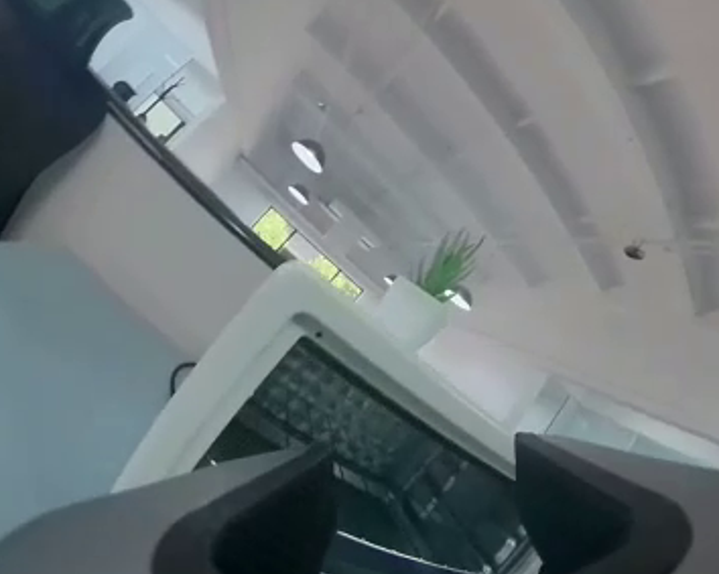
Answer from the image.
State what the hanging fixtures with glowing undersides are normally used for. Lighting the room
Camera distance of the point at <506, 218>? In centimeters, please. 377.7
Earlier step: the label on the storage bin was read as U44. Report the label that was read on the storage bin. The storage bin's label was read as U44.
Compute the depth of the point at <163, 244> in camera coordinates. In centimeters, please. 52.6
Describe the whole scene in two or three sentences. The view is tilted inside a bright room with a pale, ribbed-looking ceiling and several hanging lamps. A white-framed appliance with a dark glass front sits close to the camera, with a spiky green plant in a white pot beyond it. Two dark gripper fingers reach in from the bottom, and windows with greenery outside are visible in the background.
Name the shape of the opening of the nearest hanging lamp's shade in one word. Round
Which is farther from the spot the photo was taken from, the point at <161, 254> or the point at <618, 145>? point at <618, 145>
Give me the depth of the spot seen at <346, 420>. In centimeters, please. 41.3
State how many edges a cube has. A cube has 12 edges.
